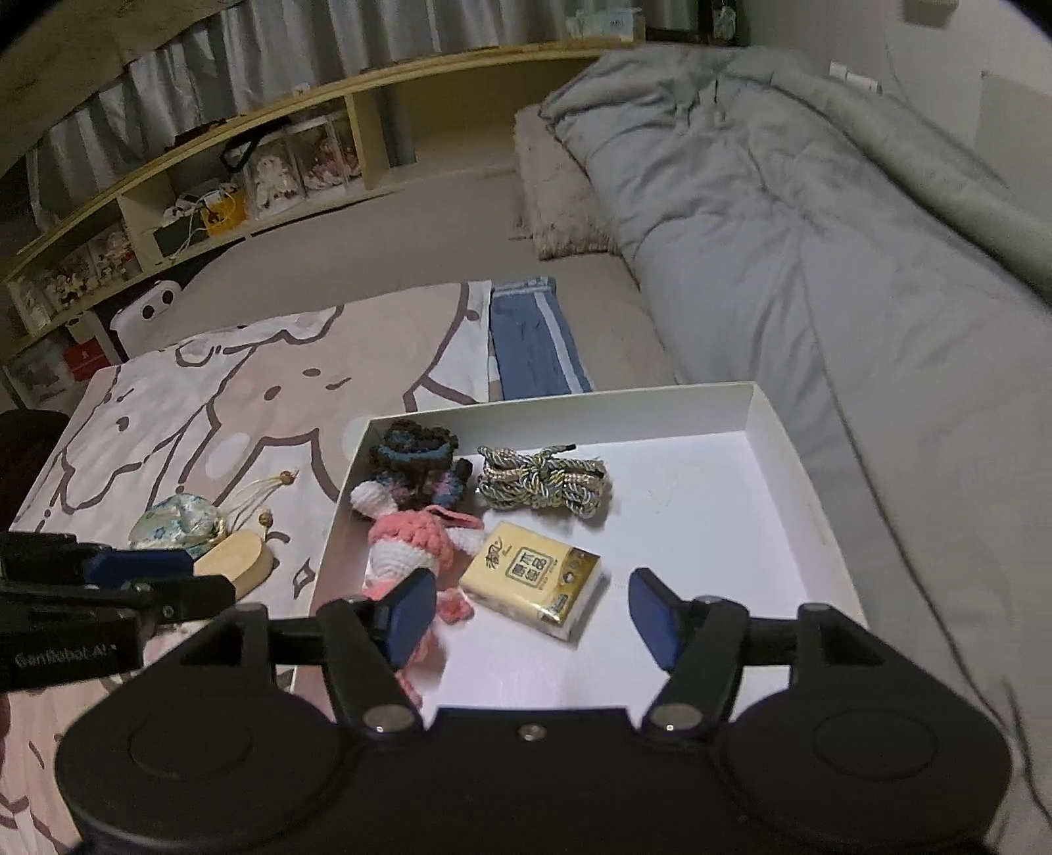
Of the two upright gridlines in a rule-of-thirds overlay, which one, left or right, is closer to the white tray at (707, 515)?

right

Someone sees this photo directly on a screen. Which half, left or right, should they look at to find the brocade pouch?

left

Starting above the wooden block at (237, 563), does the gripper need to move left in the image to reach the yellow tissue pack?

no

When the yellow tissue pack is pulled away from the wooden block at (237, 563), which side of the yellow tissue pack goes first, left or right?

right

